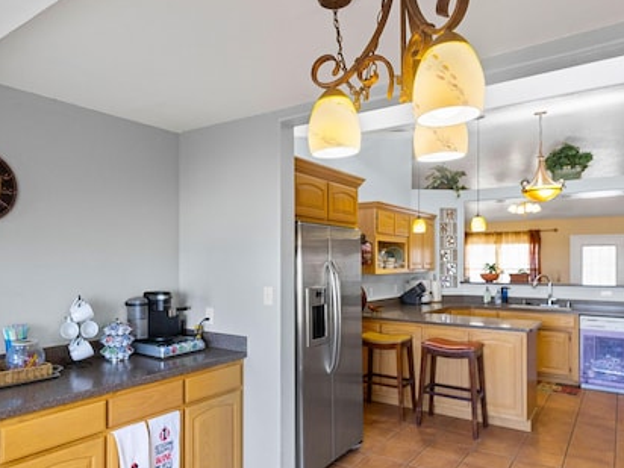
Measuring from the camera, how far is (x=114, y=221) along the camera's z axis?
113 inches

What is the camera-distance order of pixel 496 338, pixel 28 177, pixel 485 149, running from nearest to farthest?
pixel 28 177, pixel 496 338, pixel 485 149

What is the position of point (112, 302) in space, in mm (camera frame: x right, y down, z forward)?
(-1264, 432, 2844)

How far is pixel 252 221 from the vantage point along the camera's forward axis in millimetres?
2899

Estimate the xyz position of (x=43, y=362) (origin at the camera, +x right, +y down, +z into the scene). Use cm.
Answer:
(-138, 66, 228)

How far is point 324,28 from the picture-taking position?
1857mm

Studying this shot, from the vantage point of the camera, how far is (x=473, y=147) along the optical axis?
5254 millimetres

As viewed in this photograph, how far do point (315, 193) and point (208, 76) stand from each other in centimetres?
123

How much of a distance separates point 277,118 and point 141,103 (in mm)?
804

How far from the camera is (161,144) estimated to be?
3.17 meters

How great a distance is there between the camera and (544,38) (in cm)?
201

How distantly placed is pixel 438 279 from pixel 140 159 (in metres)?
4.93

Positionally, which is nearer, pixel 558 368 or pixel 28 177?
pixel 28 177

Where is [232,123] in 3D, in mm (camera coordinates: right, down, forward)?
(-526, -717, 3021)

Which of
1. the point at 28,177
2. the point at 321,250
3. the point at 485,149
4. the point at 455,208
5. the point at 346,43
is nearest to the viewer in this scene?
the point at 346,43

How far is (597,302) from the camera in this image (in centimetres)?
595

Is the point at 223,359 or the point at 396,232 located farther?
the point at 396,232

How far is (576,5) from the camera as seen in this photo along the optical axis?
1756 millimetres

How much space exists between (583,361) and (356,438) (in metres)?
3.44

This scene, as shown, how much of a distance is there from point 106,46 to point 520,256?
10.2 metres

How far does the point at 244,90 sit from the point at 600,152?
4.63 metres

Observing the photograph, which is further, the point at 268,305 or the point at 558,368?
the point at 558,368

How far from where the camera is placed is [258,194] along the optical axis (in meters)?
2.88
